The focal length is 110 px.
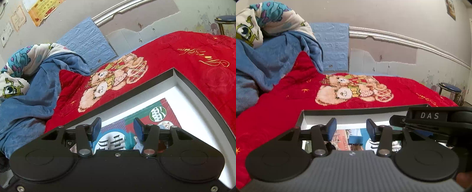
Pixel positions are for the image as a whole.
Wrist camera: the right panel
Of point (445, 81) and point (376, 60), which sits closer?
point (376, 60)

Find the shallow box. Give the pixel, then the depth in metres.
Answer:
(354, 116), 0.235 metres

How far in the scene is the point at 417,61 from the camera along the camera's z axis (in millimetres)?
1004

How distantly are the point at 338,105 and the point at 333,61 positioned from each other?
2.028ft

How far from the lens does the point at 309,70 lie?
0.532m

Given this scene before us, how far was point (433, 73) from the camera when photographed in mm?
1103

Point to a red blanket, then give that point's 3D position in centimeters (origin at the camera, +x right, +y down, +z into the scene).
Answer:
(280, 106), at (-22.2, 3.9, 28.5)

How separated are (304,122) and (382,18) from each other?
1.005 m

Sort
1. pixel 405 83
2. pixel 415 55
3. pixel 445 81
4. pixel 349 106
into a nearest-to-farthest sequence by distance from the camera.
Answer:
pixel 349 106
pixel 405 83
pixel 415 55
pixel 445 81

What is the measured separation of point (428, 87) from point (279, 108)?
4.892 ft

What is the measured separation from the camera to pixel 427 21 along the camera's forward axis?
0.844 metres

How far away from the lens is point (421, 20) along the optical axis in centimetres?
83.3

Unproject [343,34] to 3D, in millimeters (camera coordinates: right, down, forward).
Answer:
(-71, -478, 795)

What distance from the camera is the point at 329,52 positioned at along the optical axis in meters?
0.831

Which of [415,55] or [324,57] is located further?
[415,55]

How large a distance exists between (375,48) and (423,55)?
0.605 metres

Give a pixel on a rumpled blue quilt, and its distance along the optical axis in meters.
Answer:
(265,65), 0.363 meters

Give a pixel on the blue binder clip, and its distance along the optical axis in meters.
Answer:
[356,140], 0.195 meters

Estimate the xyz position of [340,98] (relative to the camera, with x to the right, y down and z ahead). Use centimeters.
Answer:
(-4.3, 1.7, 37.6)

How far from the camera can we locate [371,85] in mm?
502

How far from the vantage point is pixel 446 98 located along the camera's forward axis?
16.64 inches
